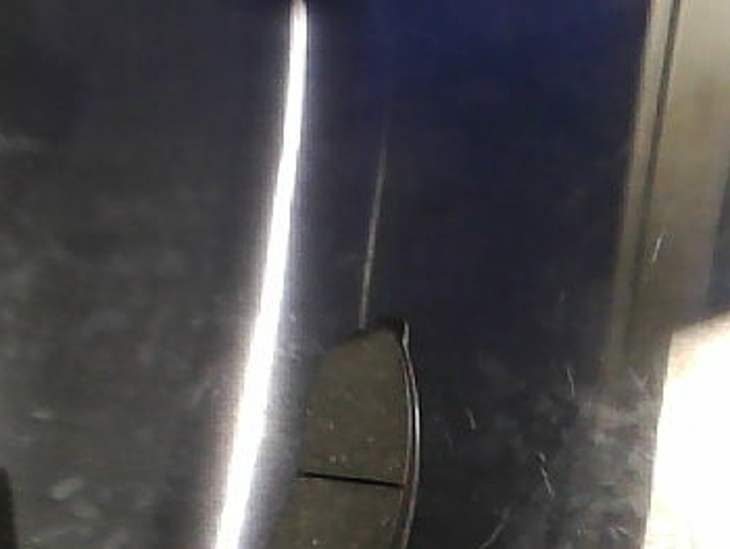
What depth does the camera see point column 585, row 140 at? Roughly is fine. about 362 millimetres
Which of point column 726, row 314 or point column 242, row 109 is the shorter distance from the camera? point column 726, row 314
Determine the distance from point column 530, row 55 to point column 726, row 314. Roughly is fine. about 125 millimetres
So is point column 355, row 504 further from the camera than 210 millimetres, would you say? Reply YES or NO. YES
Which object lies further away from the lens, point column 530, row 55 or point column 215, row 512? point column 530, row 55
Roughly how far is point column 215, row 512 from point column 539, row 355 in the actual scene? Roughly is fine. about 111 millimetres
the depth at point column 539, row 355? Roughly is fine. about 324 millimetres
